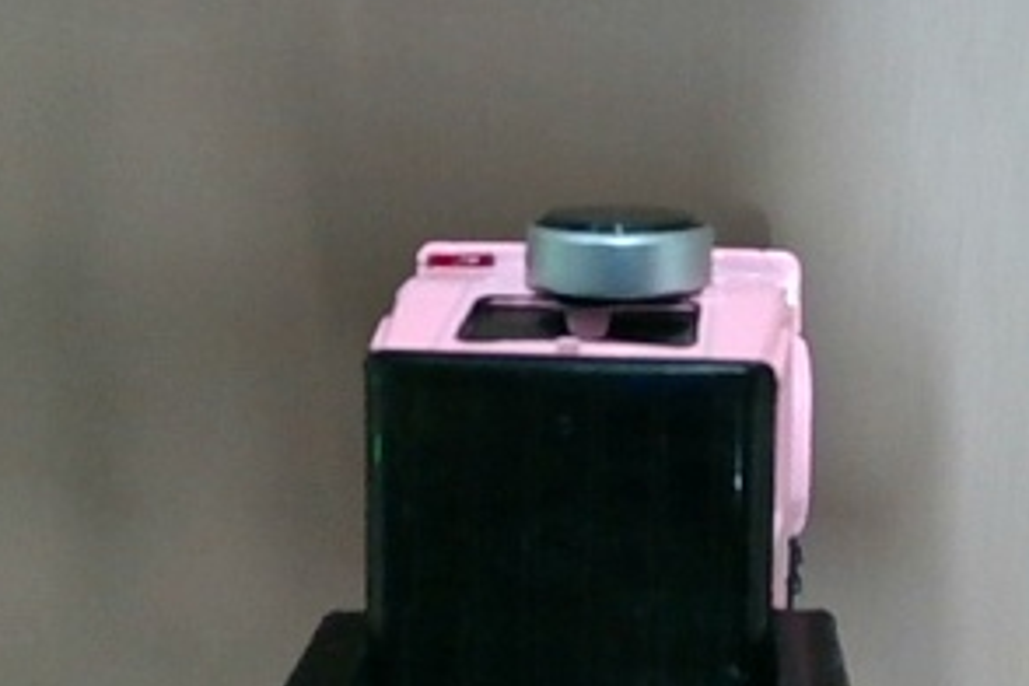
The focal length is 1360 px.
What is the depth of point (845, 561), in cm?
17.5
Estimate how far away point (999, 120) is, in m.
0.169
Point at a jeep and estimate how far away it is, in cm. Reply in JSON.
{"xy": [568, 610], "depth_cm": 13.2}
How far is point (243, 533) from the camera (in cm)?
17.8
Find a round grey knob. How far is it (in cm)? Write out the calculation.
Position in the image: (617, 257)
Endpoints: (530, 255), (708, 255)
Apparent span = 708 - 530 = 178 px
True span ≈ 1.9 cm
Depth = focal length × true span / apparent span = 1360 × 1.9 / 178 = 14.5 cm
